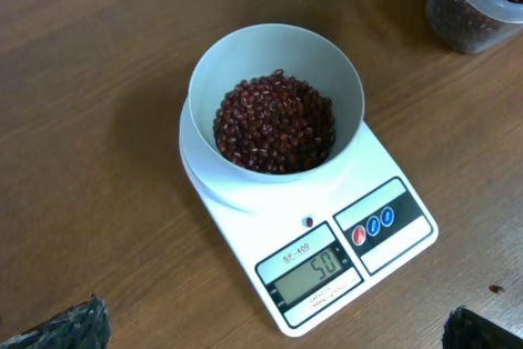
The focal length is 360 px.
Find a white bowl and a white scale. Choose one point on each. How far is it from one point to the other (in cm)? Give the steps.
White bowl: at (263, 48), depth ≈ 27.6 cm
White scale: at (315, 265), depth ≈ 27.8 cm
Gap across the image ≈ 17.1 cm
Depth gap = 27.8 − 27.6 = 0.2 cm
Distance = √(gap across the image² + depth gap²) = √(17.1² + 0.2²) = 17.1 cm
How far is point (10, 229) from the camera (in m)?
0.291
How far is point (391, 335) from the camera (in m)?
0.283
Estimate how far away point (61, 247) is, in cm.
28.9
